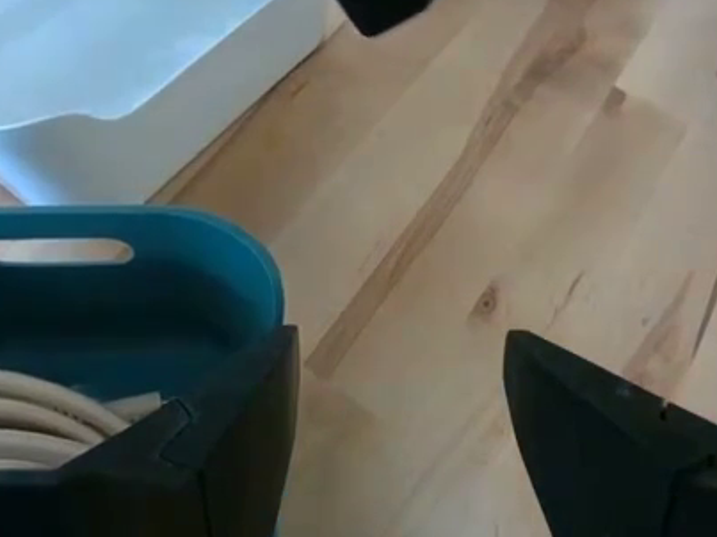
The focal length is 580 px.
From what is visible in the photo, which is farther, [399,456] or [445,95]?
[445,95]

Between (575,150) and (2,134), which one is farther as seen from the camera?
(575,150)

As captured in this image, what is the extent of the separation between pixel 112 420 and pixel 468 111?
222mm

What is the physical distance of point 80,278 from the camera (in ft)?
0.64

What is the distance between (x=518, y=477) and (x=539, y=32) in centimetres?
24.8

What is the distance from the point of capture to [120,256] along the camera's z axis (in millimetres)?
192

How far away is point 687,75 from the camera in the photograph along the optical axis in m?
0.32

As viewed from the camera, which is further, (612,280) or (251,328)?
(612,280)

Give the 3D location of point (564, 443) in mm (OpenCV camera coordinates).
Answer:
(29, 25, 83)

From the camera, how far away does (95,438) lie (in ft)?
0.57

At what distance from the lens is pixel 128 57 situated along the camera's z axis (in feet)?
0.96

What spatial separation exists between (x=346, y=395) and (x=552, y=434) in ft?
0.49

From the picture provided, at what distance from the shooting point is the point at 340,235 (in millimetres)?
261

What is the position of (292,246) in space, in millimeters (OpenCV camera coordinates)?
(-30, -10, 257)

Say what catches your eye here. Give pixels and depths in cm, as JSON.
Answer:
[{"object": "teal bin", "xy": [43, 283], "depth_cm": 19.3}, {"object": "white bin", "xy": [80, 34], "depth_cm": 29.6}]

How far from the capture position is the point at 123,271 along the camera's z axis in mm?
192

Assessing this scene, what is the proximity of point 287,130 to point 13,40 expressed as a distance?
0.15 meters

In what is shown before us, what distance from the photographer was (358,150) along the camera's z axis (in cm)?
28.3
